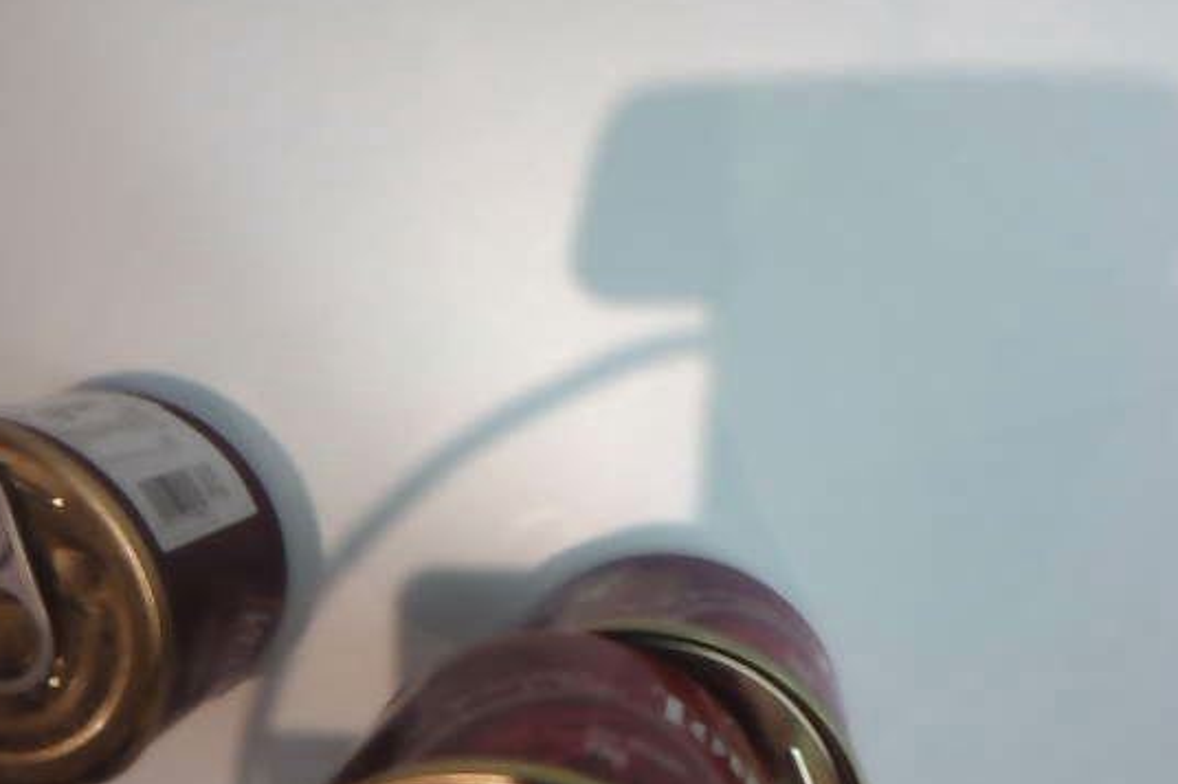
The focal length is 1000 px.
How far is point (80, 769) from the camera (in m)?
0.132
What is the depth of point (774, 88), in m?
0.138
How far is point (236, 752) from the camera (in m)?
0.172
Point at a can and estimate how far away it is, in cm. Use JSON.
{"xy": [93, 567], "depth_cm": 12.7}
